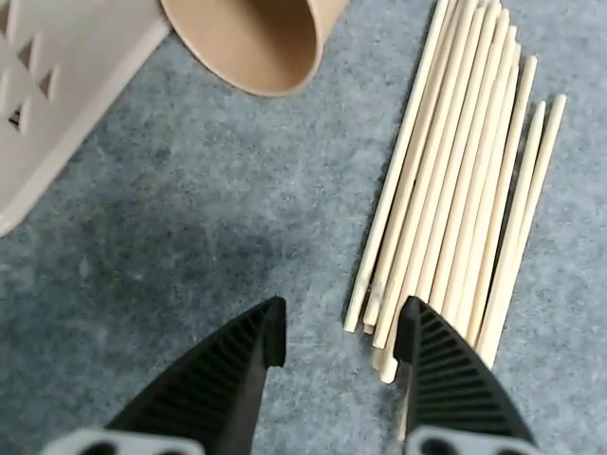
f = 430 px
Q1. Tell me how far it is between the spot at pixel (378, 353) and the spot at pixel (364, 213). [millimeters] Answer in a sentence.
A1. From the spot at pixel (378, 353) to the spot at pixel (364, 213) it is 61 mm.

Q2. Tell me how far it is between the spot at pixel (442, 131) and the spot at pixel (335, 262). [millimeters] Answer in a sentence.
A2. From the spot at pixel (442, 131) to the spot at pixel (335, 262) it is 87 mm.

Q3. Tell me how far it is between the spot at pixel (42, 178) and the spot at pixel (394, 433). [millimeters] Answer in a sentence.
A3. From the spot at pixel (42, 178) to the spot at pixel (394, 433) it is 171 mm.

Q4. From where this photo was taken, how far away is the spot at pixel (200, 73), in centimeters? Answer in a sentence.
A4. From where the picture was taken, the spot at pixel (200, 73) is about 20.0 cm away.

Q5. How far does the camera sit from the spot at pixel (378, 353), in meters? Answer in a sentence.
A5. Relative to the camera, the spot at pixel (378, 353) sits at a depth of 0.175 m.

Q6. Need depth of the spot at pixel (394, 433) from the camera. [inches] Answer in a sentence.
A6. From the viewpoint of this photo, the spot at pixel (394, 433) is 6.7 in away.

